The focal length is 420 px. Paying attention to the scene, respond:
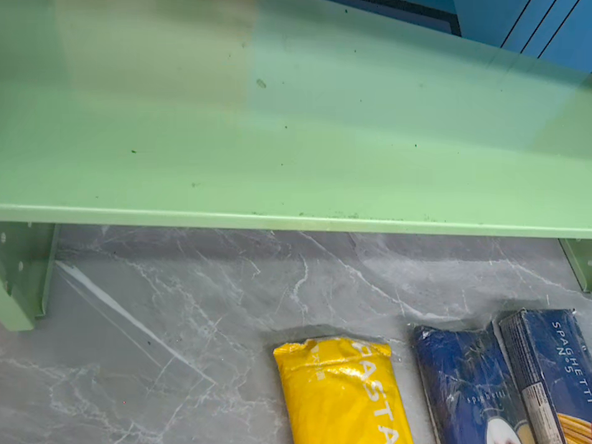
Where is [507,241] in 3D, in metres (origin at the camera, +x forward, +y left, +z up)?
(0.422, -0.232, -0.019)

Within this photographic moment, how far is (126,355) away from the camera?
11.46 inches

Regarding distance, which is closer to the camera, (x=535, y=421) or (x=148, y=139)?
(x=148, y=139)

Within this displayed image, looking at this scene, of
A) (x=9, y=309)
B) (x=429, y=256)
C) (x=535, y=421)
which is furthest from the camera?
(x=429, y=256)

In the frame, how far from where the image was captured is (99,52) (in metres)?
0.251

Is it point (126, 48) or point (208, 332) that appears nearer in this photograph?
point (126, 48)

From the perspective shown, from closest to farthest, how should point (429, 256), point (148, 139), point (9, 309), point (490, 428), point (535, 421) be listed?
1. point (148, 139)
2. point (9, 309)
3. point (490, 428)
4. point (535, 421)
5. point (429, 256)

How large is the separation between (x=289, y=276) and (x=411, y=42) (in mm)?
203

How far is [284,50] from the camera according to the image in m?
0.291

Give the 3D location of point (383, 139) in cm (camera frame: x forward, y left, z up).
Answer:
(26.7, -5.8, 4.9)

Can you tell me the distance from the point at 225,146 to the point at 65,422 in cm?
17.6

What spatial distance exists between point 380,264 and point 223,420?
17.5 centimetres

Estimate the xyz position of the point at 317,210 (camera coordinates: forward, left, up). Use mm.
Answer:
(224, -13, 5)

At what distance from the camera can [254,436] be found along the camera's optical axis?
27.5cm

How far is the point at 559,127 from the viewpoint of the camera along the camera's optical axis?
330mm

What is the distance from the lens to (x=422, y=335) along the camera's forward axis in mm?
313

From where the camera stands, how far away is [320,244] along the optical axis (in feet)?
1.213

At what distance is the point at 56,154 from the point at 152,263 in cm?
13.1

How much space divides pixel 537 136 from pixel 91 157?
0.305 meters

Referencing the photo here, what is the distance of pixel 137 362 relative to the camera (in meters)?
0.290

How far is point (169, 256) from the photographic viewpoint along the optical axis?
1.101ft

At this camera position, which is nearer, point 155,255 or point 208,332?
point 208,332

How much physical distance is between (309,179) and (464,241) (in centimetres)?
24.3
